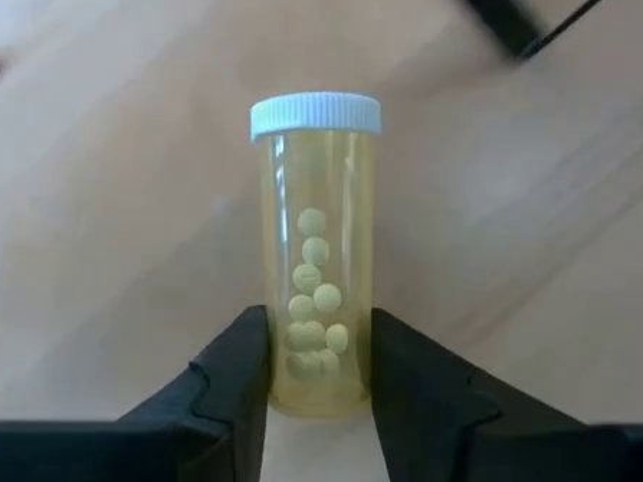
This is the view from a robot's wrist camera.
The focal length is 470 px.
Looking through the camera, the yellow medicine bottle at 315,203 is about 9.5 cm away.
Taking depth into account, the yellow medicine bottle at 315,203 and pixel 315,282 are 1.6 cm apart.
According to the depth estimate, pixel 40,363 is 12.0 cm from the camera.
